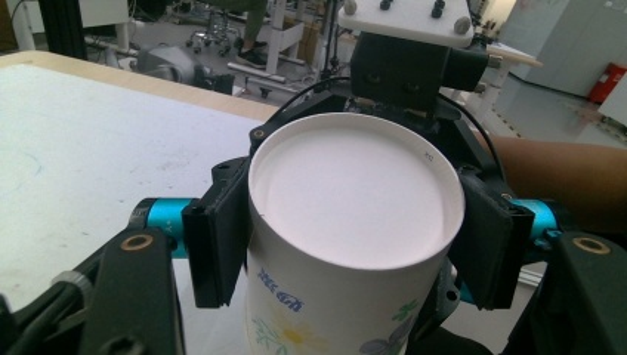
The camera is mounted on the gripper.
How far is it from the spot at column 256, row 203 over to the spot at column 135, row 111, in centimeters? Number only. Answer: 40.8
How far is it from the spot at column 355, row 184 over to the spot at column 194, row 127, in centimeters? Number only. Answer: 37.0
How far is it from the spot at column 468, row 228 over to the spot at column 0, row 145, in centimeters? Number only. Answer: 39.7
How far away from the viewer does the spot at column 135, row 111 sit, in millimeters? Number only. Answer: 408
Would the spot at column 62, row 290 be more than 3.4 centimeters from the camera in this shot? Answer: Yep
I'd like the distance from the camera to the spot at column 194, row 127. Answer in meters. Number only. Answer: 0.407
